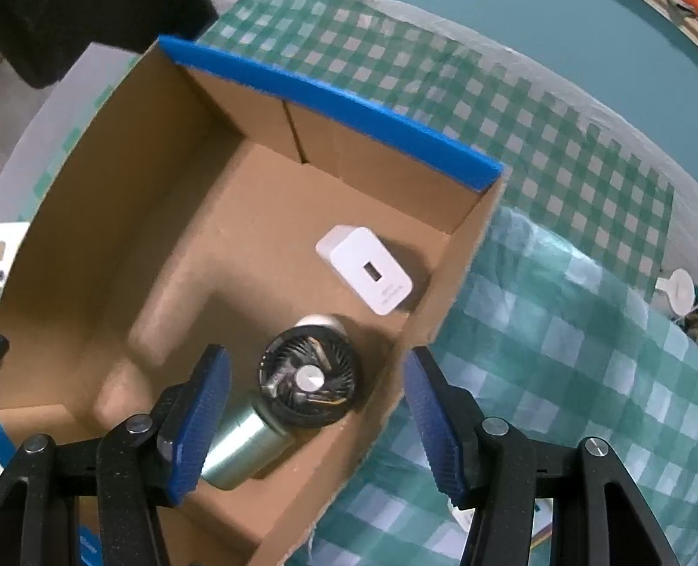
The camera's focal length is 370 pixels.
The distance from the camera to the spot at pixel (468, 83) minus the distance to the spot at pixel (346, 494) comes out to 38.7 cm.
A straight line from the spot at pixel (468, 83) to the black fan at (310, 382) would be 66.4 cm long.
The straight-line distance between the green cylinder at (245, 444) and the white charger at (369, 269) is 13.0 cm.
Depth-wise, of the green cylinder at (245, 444) and the spot at pixel (344, 170), the nearer is the green cylinder at (245, 444).
Relative to the camera, the white charger at (369, 269) sits at a depth of 20.3 cm.
From the viewpoint of this photo, the spot at pixel (57, 234) is 18.2 cm away.
The black fan at (310, 382) sits 19.2 cm from the camera.
